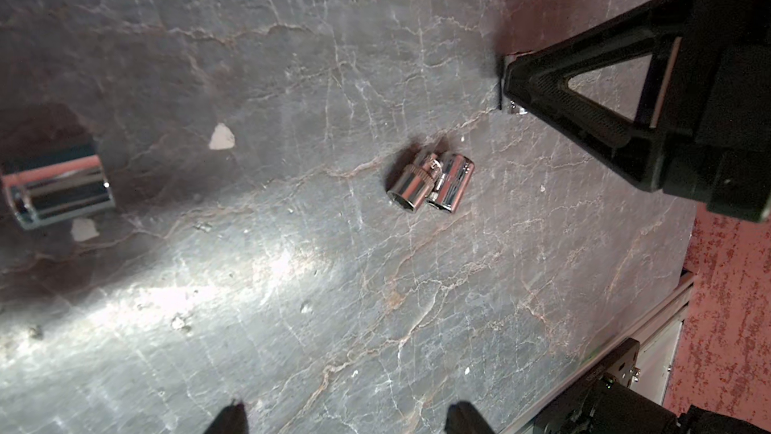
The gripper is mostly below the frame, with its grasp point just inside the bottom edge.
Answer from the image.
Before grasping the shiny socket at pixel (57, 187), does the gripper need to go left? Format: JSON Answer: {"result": true}
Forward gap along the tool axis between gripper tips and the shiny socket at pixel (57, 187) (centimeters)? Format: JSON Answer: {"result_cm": 2.3}
